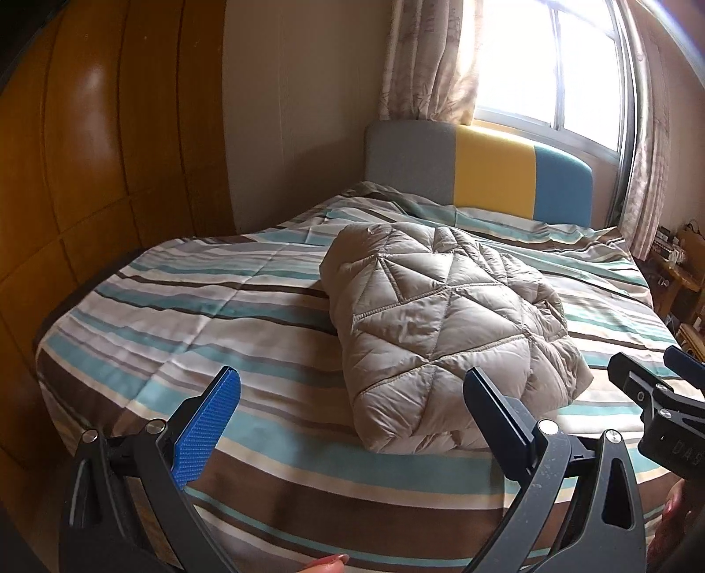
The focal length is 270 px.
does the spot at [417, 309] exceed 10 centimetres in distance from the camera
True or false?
true
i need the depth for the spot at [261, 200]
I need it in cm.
153.9
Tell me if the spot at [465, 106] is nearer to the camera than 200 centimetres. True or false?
true
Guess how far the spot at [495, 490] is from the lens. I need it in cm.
17.9
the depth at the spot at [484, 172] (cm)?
91.8
